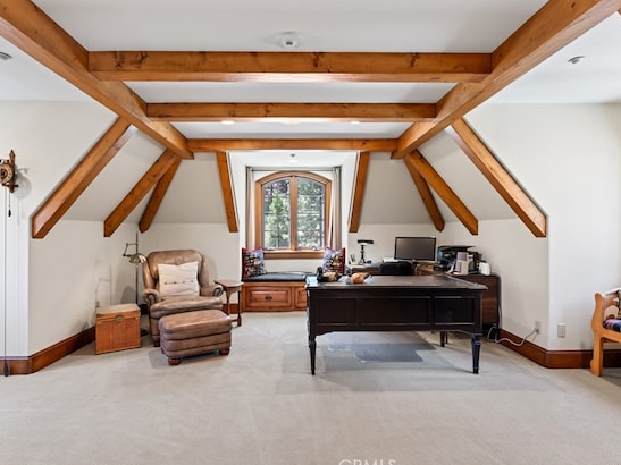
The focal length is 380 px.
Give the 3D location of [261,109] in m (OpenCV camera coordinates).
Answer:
(-0.48, -1.20, 3.68)

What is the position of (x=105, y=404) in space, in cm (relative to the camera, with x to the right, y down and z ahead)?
(-159, 133, 287)

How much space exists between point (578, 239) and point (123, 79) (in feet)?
14.0

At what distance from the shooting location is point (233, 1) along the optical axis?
6.56 ft

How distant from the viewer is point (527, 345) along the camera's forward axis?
4038 millimetres

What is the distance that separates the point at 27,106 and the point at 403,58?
342 cm

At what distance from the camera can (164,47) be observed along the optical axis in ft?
8.24

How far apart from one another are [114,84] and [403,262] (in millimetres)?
4451

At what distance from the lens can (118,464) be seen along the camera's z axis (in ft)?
7.02

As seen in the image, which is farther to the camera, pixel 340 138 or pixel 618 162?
pixel 340 138

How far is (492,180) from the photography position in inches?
150

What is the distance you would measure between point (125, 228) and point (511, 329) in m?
5.32

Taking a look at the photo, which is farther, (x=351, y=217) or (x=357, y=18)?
(x=351, y=217)

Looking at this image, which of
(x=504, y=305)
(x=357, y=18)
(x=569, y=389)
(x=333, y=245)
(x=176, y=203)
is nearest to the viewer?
(x=357, y=18)

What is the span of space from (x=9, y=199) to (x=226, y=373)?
2613mm

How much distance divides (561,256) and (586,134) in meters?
1.22

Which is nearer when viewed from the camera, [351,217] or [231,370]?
[231,370]

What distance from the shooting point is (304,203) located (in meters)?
7.18

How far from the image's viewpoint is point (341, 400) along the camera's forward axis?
2.94 metres

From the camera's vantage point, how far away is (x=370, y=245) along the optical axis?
6415 millimetres

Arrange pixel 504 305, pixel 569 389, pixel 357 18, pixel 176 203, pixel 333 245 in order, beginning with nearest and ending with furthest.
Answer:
pixel 357 18 < pixel 569 389 < pixel 504 305 < pixel 176 203 < pixel 333 245

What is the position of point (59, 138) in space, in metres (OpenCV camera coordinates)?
(-2.38, -0.89, 3.53)

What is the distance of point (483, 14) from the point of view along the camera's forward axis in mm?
2171
